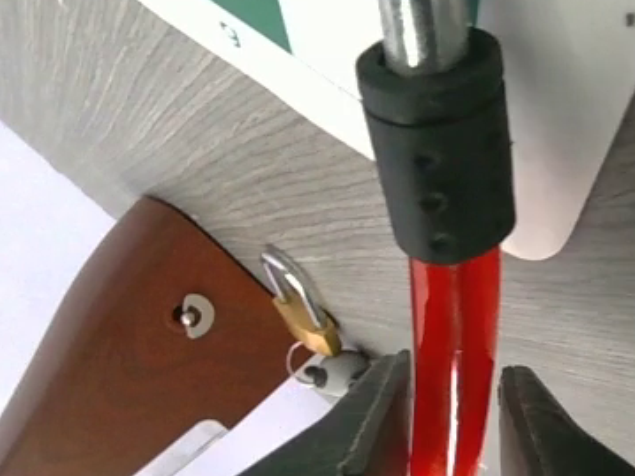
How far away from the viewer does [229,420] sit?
40.0 centimetres

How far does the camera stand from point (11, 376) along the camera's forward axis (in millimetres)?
691

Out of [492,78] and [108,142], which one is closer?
[492,78]

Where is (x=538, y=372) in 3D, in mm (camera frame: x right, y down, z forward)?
(58, 35, 194)

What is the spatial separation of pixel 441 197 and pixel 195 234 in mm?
296

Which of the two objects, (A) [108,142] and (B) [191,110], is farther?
(A) [108,142]

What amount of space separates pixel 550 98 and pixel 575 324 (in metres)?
0.07

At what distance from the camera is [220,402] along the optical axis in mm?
396

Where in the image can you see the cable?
(448, 330)

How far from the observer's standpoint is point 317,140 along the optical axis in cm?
17.3

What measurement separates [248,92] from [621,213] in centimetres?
9.9

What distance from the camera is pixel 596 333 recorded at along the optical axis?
0.15 m

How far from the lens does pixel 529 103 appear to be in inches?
3.94

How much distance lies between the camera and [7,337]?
69.1cm

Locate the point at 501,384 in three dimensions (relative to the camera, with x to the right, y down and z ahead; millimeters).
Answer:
(34, 27, 138)

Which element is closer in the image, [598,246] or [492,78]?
[492,78]

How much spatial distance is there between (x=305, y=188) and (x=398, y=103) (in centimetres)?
12.2

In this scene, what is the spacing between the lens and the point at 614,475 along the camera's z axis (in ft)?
0.27
